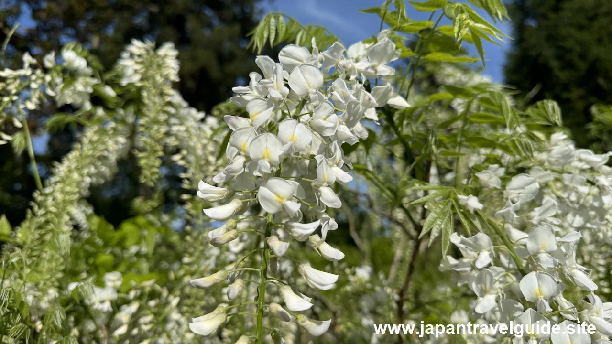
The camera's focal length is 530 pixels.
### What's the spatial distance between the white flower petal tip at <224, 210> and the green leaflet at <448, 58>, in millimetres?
223 millimetres

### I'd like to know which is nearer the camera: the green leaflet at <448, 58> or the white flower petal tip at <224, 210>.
Looks like the white flower petal tip.

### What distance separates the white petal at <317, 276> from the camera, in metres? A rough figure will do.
Approximately 0.30 metres.

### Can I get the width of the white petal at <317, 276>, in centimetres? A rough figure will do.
My estimate is 1 centimetre.

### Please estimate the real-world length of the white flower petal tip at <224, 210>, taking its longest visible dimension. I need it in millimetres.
About 20 millimetres, I think.

